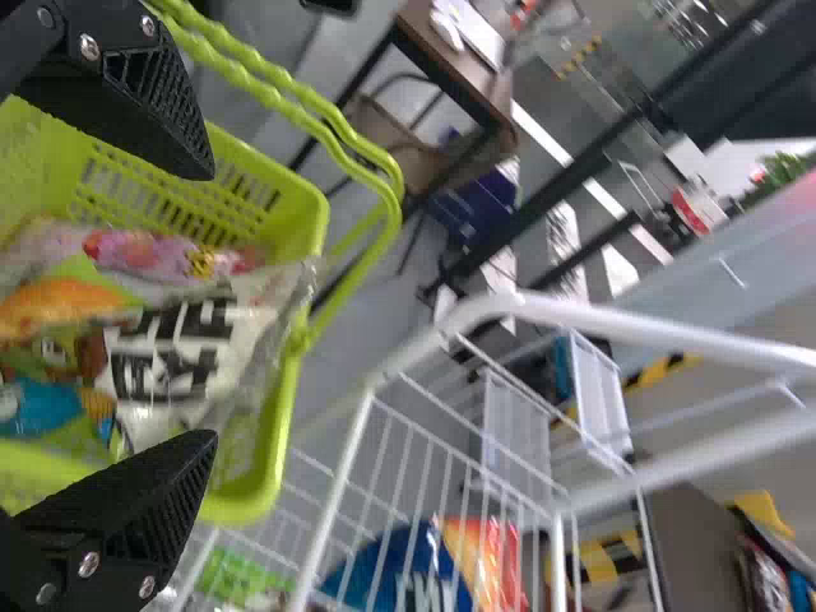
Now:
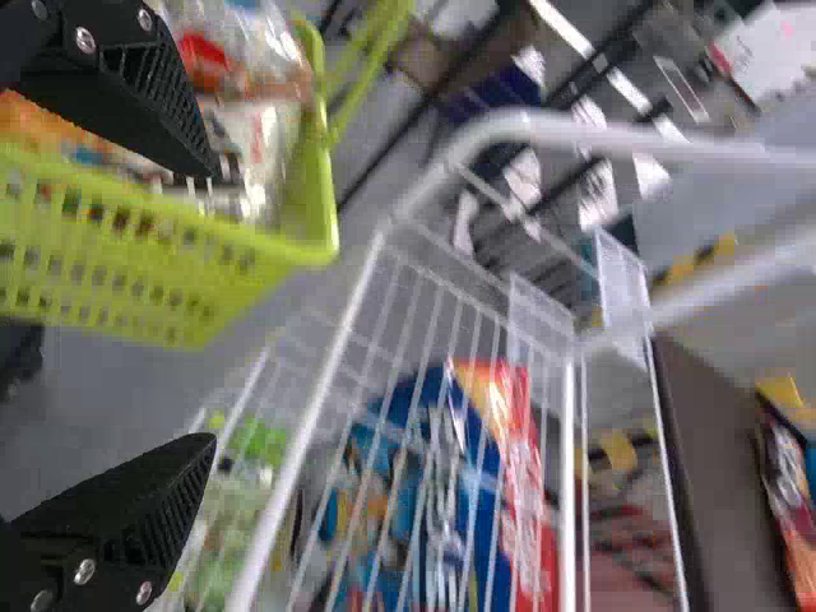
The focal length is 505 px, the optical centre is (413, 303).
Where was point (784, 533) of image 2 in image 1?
out of view
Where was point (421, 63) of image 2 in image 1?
[407, 168]
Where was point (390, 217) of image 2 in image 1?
[381, 373]
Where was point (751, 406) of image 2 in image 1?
[732, 527]
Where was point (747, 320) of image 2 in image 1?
[722, 432]
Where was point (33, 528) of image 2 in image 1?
on the gripper
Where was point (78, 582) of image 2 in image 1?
on the gripper
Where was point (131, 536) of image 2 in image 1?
on the gripper
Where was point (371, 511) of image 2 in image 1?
out of view
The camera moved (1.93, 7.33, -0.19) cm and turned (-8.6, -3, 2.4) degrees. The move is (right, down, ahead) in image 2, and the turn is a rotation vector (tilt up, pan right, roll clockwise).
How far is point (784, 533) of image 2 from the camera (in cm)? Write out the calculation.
In image 1: out of view, so can't triangulate
Depth by eye ≈ 98.4 cm
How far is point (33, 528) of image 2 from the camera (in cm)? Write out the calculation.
In image 1: it moves with the camera, so can't triangulate
Depth by eye ≈ 10.5 cm
